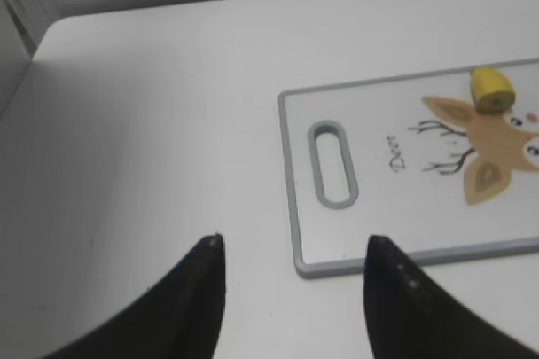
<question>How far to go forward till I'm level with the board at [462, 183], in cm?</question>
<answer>Approximately 26.7 centimetres</answer>
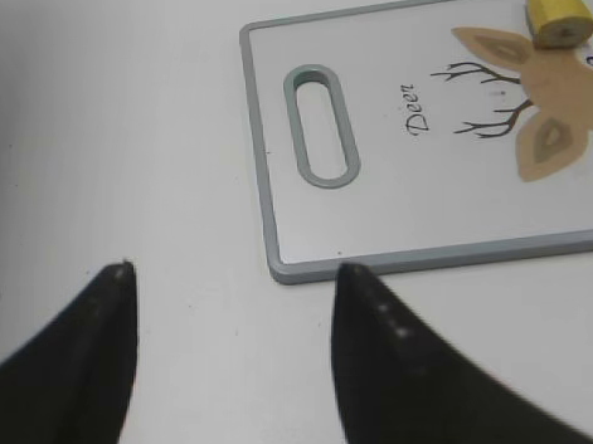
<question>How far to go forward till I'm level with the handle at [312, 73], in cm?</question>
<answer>Approximately 34.3 centimetres</answer>
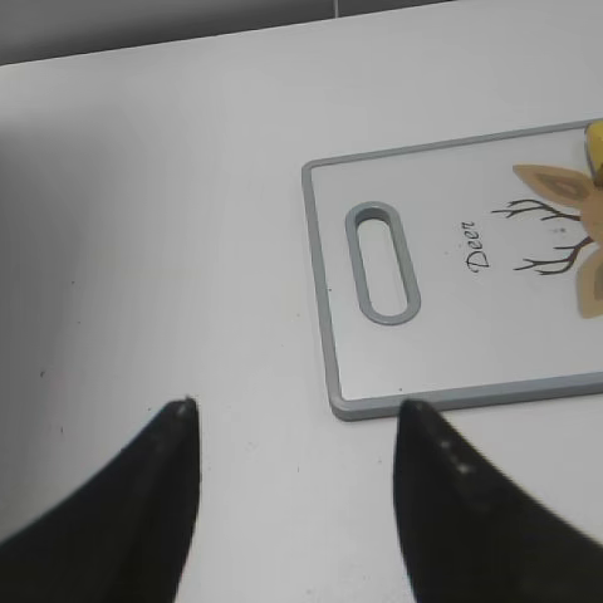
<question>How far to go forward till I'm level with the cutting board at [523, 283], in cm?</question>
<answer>Approximately 27.2 centimetres</answer>
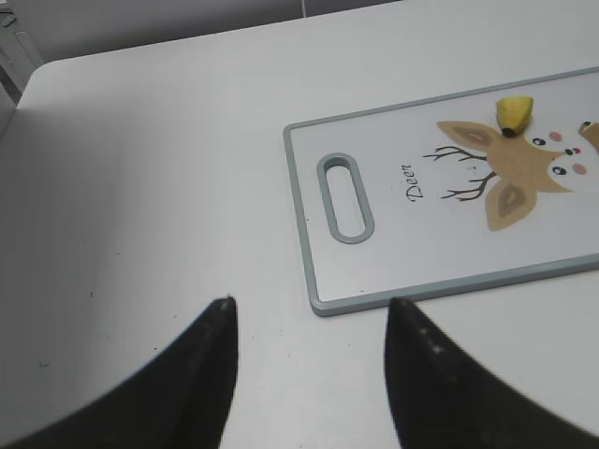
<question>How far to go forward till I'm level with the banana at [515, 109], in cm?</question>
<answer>Approximately 33.9 centimetres</answer>
